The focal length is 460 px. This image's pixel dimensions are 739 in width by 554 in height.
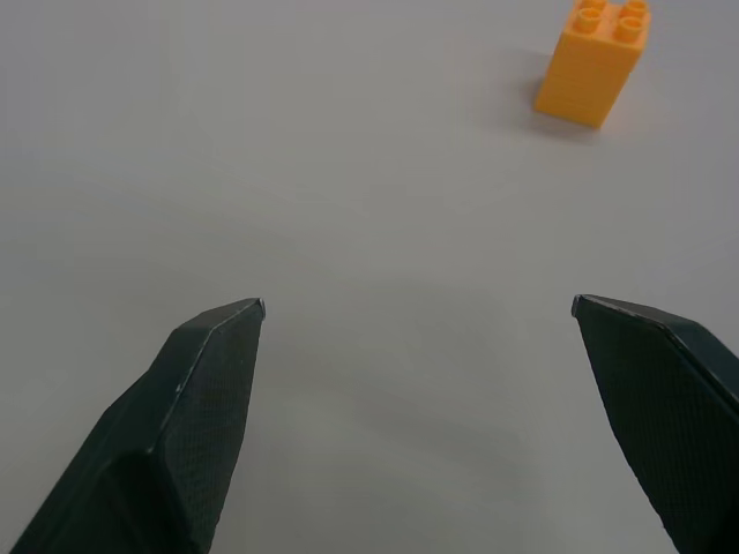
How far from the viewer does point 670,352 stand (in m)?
0.068

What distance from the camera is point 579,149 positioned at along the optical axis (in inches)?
6.93

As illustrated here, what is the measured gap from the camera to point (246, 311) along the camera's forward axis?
0.089 meters

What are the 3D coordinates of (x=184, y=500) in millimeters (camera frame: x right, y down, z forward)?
(-25, 30, 60)

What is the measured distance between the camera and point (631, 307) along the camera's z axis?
0.281 feet

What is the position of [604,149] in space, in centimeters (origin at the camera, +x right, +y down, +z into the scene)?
(9.2, -5.1, 17.7)

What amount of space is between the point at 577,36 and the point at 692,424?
15.2cm

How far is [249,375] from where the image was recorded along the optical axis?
9.0 cm

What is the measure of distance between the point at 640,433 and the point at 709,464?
1.4 centimetres

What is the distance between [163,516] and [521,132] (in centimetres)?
17.6

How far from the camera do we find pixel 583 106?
181 mm

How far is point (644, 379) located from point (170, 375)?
74 mm

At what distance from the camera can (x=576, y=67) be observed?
17.2 cm

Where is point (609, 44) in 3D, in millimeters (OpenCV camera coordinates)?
(87, -85, 163)

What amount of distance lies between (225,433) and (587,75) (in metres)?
0.178

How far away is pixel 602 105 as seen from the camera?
178 millimetres

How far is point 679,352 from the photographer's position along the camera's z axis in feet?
0.220
